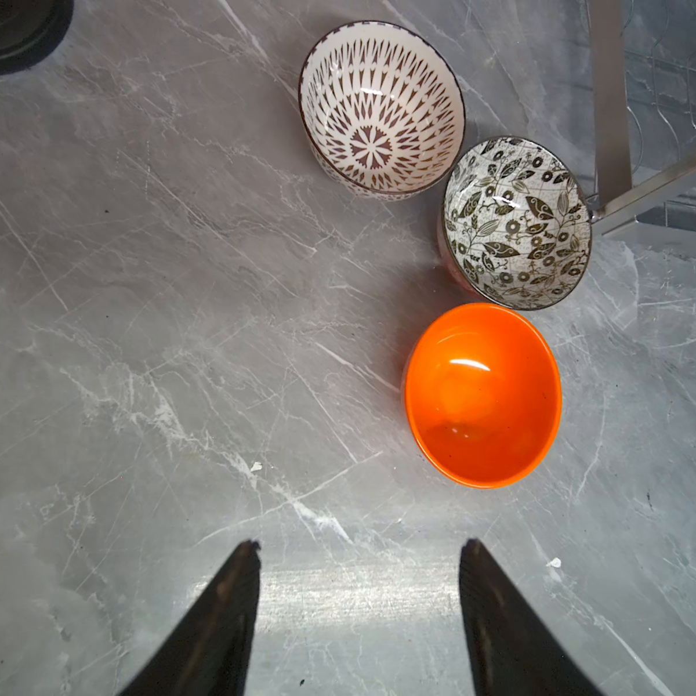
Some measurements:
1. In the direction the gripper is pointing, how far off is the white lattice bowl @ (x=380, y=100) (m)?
~0.280 metres.
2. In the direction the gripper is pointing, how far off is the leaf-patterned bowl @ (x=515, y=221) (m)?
~0.263 metres.
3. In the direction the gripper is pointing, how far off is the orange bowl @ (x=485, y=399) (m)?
~0.178 metres.
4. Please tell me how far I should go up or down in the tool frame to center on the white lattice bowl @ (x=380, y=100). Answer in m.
Up 0.108 metres.
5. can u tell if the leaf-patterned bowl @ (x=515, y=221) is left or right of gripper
Right.
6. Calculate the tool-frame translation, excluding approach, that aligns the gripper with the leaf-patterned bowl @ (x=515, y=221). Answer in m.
Right 0.125 metres; up 0.027 metres.
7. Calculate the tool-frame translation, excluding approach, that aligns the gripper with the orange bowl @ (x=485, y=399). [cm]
Right 9.1 centimetres; down 7.9 centimetres.
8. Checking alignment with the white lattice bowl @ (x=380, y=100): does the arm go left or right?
Right.
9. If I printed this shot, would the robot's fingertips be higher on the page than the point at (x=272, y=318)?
No.
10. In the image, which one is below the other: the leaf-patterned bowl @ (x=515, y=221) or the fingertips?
The fingertips.
